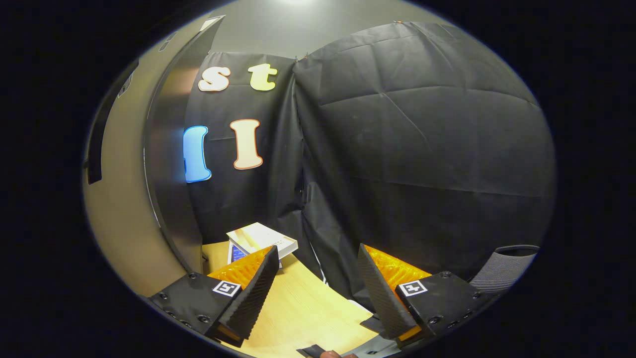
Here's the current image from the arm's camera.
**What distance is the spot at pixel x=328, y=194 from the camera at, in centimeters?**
85.3 cm

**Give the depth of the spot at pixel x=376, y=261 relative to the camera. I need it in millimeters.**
107 mm

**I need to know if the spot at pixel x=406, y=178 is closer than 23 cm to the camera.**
No

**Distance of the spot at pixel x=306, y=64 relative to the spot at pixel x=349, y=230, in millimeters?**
1190 mm

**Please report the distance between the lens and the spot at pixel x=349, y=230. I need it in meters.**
0.770 m

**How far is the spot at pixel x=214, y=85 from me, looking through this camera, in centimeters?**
54.1 cm

